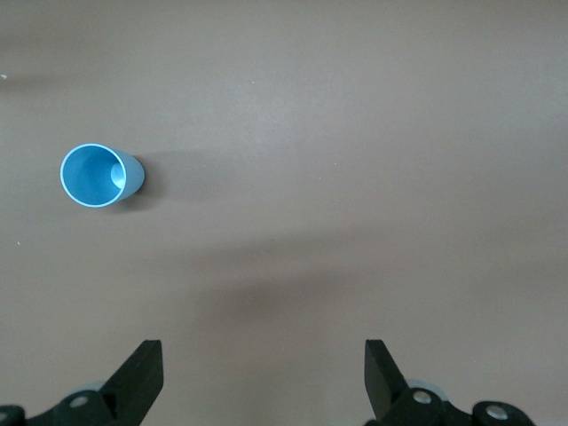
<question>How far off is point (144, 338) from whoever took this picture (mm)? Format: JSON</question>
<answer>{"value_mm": 578}</answer>
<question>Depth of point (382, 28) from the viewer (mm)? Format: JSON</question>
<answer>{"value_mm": 523}</answer>
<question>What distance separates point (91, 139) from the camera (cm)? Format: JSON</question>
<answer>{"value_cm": 52.4}</answer>
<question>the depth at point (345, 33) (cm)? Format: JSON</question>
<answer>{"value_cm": 52.1}</answer>
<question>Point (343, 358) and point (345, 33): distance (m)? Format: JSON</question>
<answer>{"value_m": 0.537}</answer>
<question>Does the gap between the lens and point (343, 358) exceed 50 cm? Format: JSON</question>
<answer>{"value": true}</answer>
